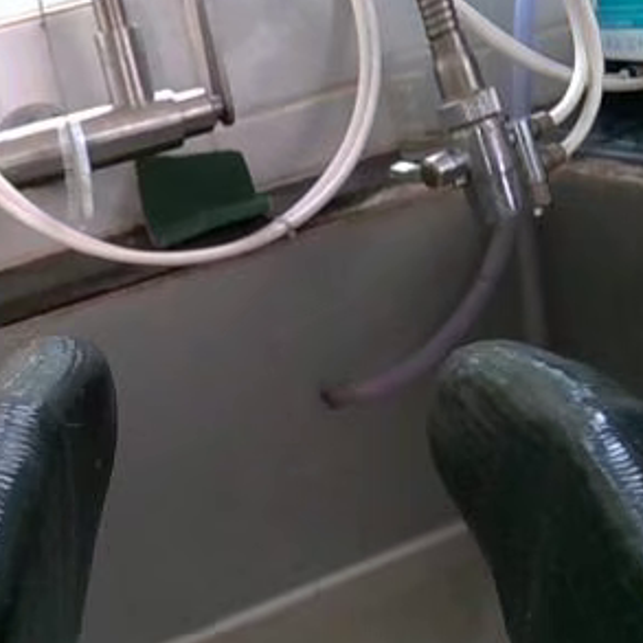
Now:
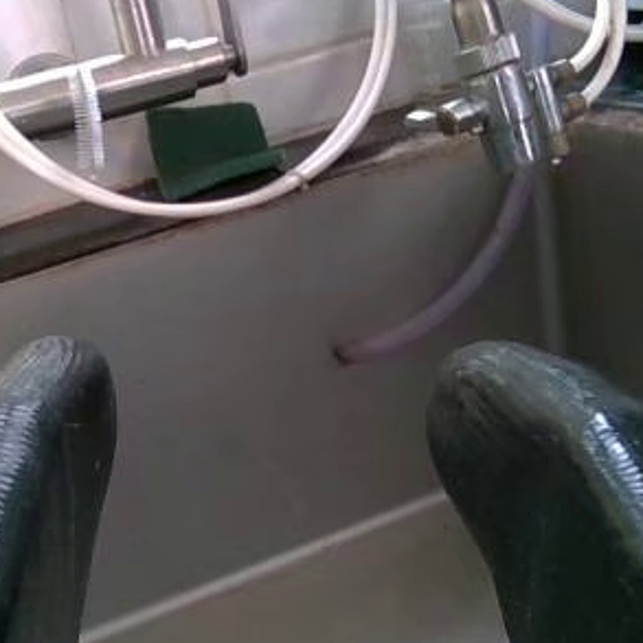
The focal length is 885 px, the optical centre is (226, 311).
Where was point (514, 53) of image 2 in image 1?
[495, 107]
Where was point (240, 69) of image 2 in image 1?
[227, 118]
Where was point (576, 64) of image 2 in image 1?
[555, 116]
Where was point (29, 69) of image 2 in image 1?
[19, 119]
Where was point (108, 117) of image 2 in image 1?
[97, 167]
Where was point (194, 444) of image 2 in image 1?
[183, 490]
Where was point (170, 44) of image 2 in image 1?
[158, 96]
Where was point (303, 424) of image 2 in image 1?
[293, 469]
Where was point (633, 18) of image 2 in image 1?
[611, 68]
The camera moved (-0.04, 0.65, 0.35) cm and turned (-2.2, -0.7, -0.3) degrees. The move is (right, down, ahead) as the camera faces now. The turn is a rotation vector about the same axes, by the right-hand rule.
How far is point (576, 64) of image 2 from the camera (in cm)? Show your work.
In image 1: (555, 116)
Lens distortion: small
Corrected for the turn = (555, 116) rotated by (2.2, 0.7, 0.3) degrees = (572, 81)
Parallax in y = 81 - 64 = 17 px
Pixels from centre = 81 - 311 = -230 px
Depth = (focal length * move down - pixels from centre * move ahead) / parallax = (885 * 0.65 - (-230) * 0.35) / 17 = (575.25 - (-80.5)) / 17 = 655.75 / 17 = 38.6 cm
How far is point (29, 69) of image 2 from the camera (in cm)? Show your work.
In image 1: (19, 119)
Lens distortion: small
Corrected for the turn = (19, 119) rotated by (2.2, 0.7, 0.3) degrees = (30, 83)
Parallax in y = 83 - 69 = 14 px
Pixels from centre = 83 - 311 = -228 px
Depth = (focal length * move down - pixels from centre * move ahead) / parallax = (885 * 0.65 - (-228) * 0.35) / 14 = (575.25 - (-79.8)) / 14 = 655.05 / 14 = 46.8 cm
